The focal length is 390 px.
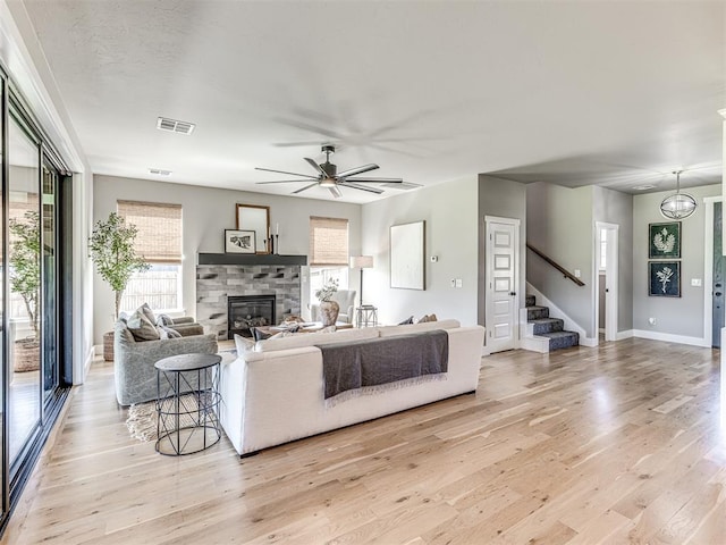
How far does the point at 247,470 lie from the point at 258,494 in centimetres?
29

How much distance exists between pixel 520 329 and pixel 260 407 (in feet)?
16.2

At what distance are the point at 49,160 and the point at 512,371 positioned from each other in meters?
5.49

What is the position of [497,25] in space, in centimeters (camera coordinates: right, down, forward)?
(76, -140, 221)

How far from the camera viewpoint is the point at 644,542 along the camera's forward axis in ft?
6.24

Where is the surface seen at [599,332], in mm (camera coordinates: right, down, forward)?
(4580, 1153, 7516)

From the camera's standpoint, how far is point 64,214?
4.20m

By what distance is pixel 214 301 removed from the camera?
674 centimetres

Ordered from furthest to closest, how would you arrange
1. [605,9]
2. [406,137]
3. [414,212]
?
[414,212]
[406,137]
[605,9]

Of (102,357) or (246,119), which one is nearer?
(246,119)

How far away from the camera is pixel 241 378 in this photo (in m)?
2.67

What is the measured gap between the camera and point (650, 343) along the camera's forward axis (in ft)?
22.0

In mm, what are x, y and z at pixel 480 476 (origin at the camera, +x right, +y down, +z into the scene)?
(754, 1308, 2494)

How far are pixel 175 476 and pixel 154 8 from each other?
275 centimetres

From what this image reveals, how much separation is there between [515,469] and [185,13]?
340cm

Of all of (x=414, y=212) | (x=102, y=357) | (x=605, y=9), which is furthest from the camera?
(x=414, y=212)

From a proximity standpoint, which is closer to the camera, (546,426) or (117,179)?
(546,426)

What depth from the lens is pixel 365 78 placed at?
285 cm

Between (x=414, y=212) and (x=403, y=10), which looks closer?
(x=403, y=10)

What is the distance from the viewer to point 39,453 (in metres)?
2.72

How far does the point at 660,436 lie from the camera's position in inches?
120

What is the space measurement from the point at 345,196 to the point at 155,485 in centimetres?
600

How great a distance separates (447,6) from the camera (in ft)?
6.72
